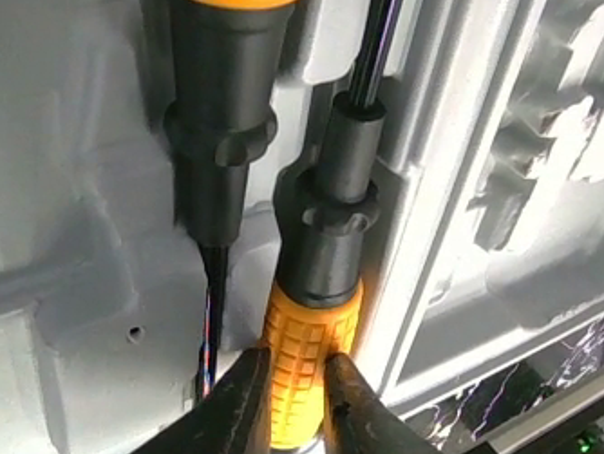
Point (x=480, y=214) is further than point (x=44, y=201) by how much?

Around 3.0 inches

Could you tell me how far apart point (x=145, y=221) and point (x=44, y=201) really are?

Around 0.6 inches

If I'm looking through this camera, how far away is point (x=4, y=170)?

Around 3.7 inches

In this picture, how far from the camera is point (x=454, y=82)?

Around 4.5 inches

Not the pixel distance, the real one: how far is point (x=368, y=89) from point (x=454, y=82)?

Around 0.6 inches

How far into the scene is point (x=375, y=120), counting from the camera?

Around 4.4 inches

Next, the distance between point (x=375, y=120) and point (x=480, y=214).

Around 3.0 inches

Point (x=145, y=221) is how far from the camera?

Around 4.2 inches

